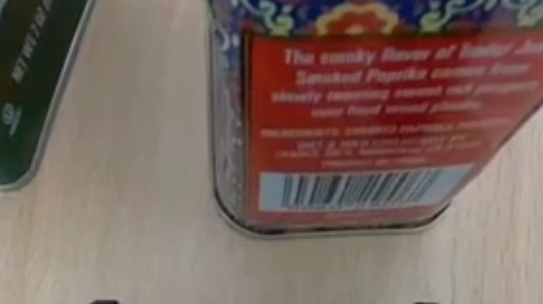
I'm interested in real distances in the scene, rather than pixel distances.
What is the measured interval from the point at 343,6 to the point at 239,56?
0.040 feet

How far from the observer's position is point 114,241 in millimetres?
122

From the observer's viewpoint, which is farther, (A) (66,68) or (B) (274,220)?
(A) (66,68)

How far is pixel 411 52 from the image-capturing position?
0.066m

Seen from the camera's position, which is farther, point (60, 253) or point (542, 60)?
point (60, 253)

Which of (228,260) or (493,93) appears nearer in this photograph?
(493,93)

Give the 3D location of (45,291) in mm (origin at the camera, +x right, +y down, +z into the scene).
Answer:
(-45, 28, 117)

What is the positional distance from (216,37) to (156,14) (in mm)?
86

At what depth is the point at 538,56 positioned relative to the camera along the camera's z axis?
69 millimetres

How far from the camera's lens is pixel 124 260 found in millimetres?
121

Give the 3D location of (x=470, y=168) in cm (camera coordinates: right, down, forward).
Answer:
(2.9, 0.3, 9.6)

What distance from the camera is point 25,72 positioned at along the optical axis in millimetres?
120

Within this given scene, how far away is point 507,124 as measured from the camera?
0.083m

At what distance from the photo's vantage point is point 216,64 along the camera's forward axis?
7.1cm

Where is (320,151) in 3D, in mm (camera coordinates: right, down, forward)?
(6, 0, 86)

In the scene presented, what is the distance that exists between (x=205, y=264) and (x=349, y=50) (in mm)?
68

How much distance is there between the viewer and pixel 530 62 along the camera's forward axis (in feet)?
0.229

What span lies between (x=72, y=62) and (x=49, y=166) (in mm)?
26

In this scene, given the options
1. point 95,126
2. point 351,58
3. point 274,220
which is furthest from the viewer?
point 95,126

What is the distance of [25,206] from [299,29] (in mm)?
87

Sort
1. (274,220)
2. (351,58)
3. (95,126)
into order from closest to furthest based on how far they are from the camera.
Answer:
(351,58) → (274,220) → (95,126)

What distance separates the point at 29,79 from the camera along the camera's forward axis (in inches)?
4.83
